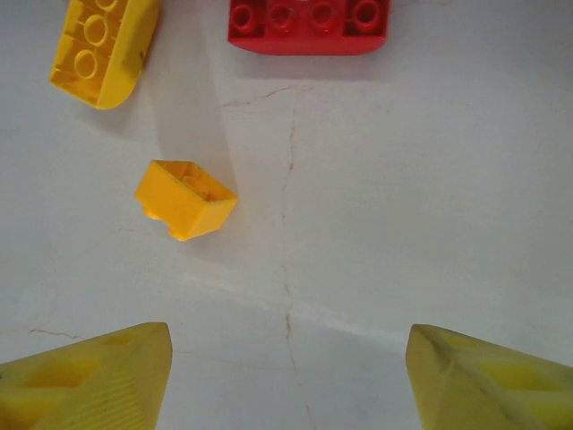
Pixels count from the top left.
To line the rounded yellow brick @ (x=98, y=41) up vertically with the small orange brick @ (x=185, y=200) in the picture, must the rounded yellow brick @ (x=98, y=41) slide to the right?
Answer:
yes
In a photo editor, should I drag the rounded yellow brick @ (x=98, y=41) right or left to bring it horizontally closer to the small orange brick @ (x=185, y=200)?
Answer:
right
